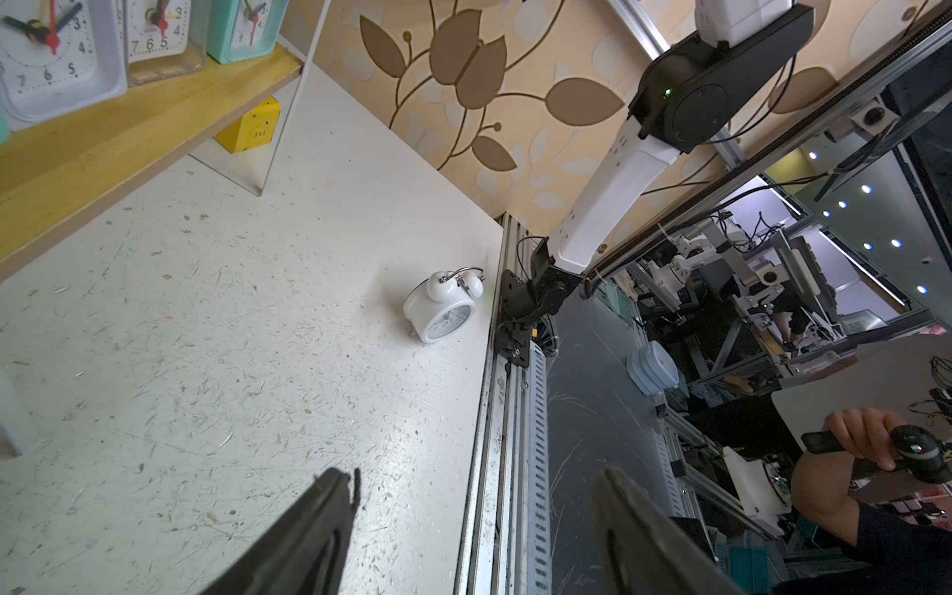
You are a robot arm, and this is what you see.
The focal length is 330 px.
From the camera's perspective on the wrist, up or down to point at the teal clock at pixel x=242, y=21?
Up.
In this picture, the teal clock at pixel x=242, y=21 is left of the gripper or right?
Left.
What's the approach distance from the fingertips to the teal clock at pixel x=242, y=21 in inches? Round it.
Approximately 9 in.
